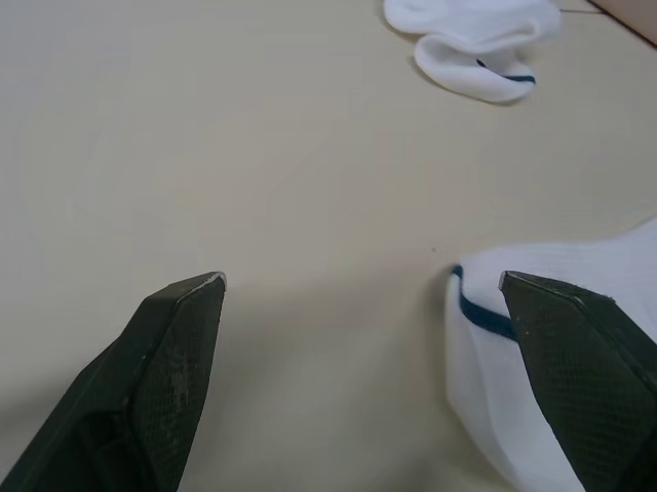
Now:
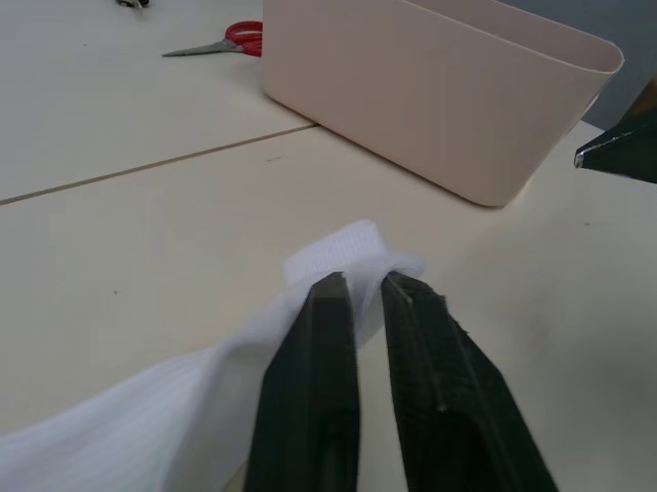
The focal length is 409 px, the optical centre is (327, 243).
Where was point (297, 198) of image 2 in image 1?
[603, 50]
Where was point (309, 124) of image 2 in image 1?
[598, 9]
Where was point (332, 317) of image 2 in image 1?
on the gripper
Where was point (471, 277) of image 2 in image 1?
out of view
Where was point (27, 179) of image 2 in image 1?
out of view
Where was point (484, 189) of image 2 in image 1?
out of view
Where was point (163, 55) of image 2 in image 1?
out of view
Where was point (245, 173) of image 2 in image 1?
[567, 27]
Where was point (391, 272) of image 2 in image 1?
on the gripper
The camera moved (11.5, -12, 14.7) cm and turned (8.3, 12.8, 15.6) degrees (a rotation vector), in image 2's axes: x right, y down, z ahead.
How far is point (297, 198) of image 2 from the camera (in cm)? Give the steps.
Match in image 1: (603, 50)
Lens distortion: small
With the camera's turn undone = (603, 50) rotated by (-8.3, -12.8, -15.6) degrees = (432, 88)
Shift in x = 432 - 297 = 135 px
Pixels from centre = 432 - 327 = 105 px
Depth = (focal length · move right - pixels from centre · move ahead) / shift = (409 · 11.5 - 105 · 14.7) / 135 = (4703.5 - 1543.5) / 135 = 3160 / 135 = 23.4 cm
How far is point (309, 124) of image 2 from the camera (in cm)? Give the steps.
Match in image 1: (598, 9)
Lens distortion: small
With the camera's turn undone = (598, 9) rotated by (-8.3, -12.8, -15.6) degrees = (417, 57)
Shift in x = 417 - 309 = 108 px
Pixels from centre = 417 - 327 = 90 px
Depth = (focal length · move right - pixels from centre · move ahead) / shift = (409 · 11.5 - 90 · 14.7) / 108 = (4703.5 - 1323) / 108 = 3380.5 / 108 = 31.3 cm
